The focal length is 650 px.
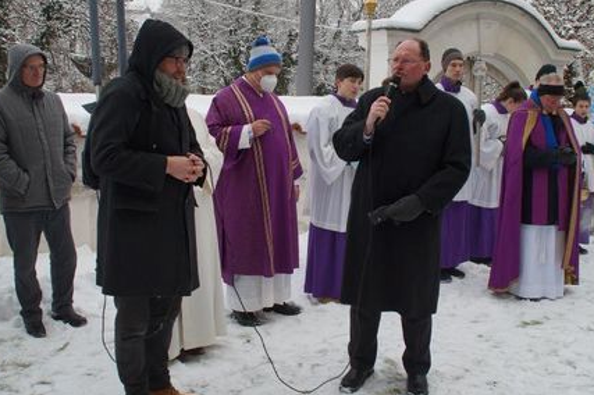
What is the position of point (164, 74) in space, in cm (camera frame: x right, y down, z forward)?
(-62, -58, 308)

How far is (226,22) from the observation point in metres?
24.3

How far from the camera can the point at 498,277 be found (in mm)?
5636

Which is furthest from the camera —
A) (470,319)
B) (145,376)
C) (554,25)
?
(554,25)

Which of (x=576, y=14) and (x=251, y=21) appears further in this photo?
(x=251, y=21)

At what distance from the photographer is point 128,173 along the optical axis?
9.50 feet

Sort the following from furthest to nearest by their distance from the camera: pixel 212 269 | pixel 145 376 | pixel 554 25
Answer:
pixel 554 25 → pixel 212 269 → pixel 145 376

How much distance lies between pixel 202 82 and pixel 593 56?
1317cm

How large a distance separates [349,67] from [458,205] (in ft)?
6.08

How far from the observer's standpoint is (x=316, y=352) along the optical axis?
433cm

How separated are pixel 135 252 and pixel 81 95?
4.58 metres

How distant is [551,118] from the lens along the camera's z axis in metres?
5.63

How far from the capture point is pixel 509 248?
5641mm

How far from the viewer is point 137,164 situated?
2903 millimetres

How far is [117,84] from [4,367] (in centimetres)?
204

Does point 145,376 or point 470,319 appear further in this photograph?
point 470,319

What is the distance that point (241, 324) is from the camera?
4.83 metres

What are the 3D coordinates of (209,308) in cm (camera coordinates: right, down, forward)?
(-55, 70, 415)

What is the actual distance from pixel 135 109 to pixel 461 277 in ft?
13.8

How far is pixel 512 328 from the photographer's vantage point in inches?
193

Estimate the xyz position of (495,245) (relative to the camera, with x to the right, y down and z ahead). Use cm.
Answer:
(175, 42, 573)

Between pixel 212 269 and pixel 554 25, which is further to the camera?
pixel 554 25

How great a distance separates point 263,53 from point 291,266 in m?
1.61
